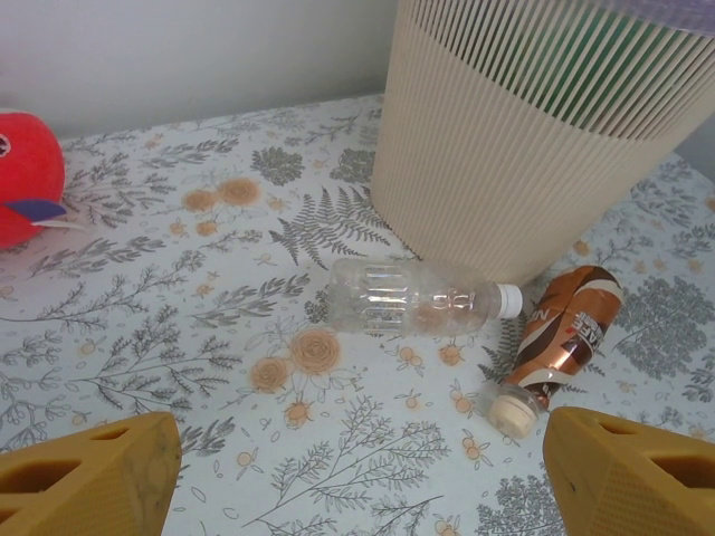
1. Work out whether the point at column 536, row 409 or the point at column 515, row 61 is the more distant one. Return JSON.
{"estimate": "point at column 536, row 409"}
2. distance the point at column 515, row 61 and the point at column 273, row 375
Use inches. Return JSON.
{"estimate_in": 10.8}
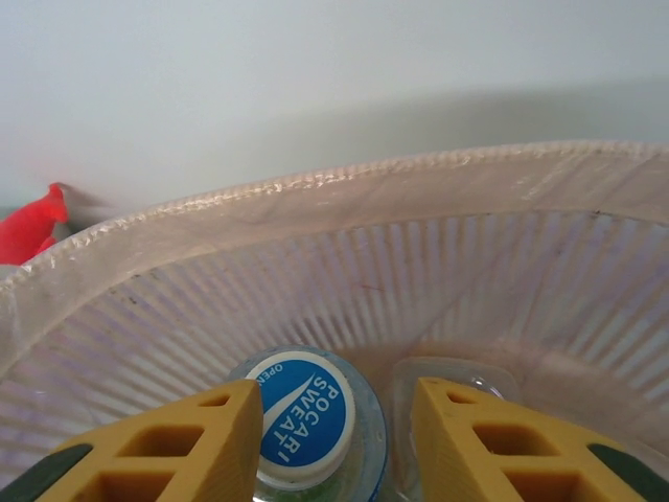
3. Work out whether the point at column 66, row 372 or the point at column 421, row 50 is the more distant one. Return JSON.
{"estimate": "point at column 421, row 50"}
4. distance the point at column 370, row 33 and the point at column 130, row 29
Use inches. Return JSON.
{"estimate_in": 6.4}
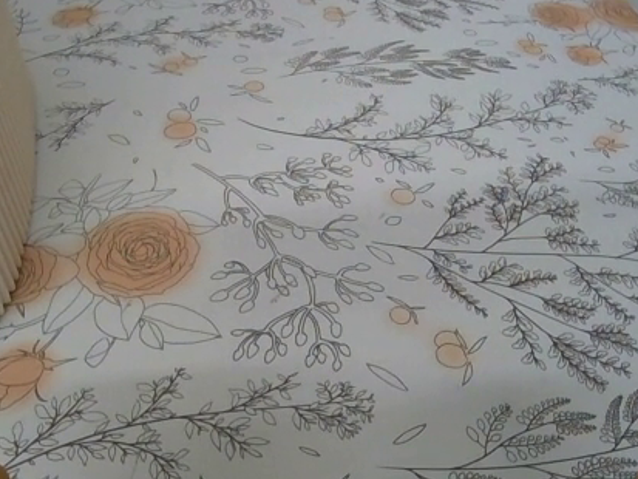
5. Work out whether the point at column 101, row 444 or the point at column 612, row 183 is the more distant one. Return JSON.
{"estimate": "point at column 612, row 183"}
6. distance the point at column 101, row 444 and the point at column 187, row 430
Use inches. Return JSON.
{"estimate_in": 0.9}
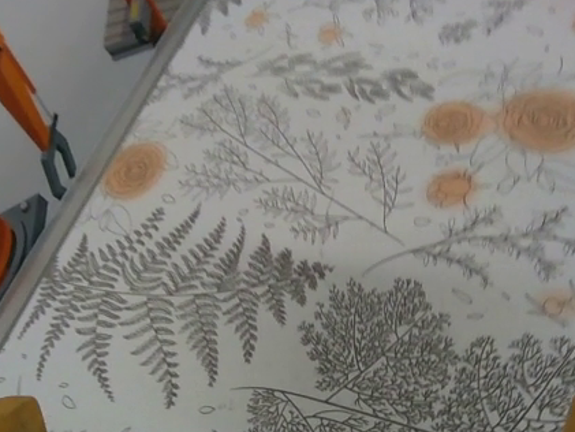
7. Work out whether the point at column 107, row 8 or the point at column 465, row 112 is the more distant one. Return JSON.
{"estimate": "point at column 107, row 8"}
8. distance the point at column 27, row 330 and the point at column 374, row 321
Use inches. Return JSON.
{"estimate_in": 6.8}
